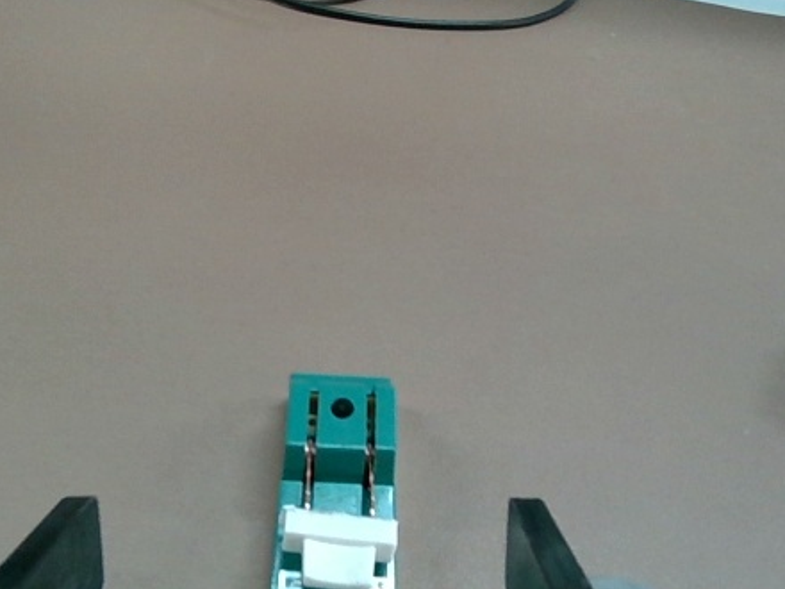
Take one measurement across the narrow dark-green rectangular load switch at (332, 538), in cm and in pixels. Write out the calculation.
Actual span ≈ 3.9 cm
Edges: (277, 538), (396, 540)
Span in the image = √((396 − 277)² + (540 − 538)²) = 119 px
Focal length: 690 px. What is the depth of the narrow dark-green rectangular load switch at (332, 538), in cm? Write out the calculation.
Distance from the camera = focal length × actual span ÷ span in the image = 690 × 3.9 ÷ 119 = 22.6 cm
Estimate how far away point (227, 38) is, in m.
0.48
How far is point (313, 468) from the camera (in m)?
0.25
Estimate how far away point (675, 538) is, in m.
0.28
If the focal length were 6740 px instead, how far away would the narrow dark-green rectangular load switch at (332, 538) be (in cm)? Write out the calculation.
Distance from the camera = focal length × actual span ÷ span in the image = 6740 × 3.9 ÷ 119 = 220.9 cm
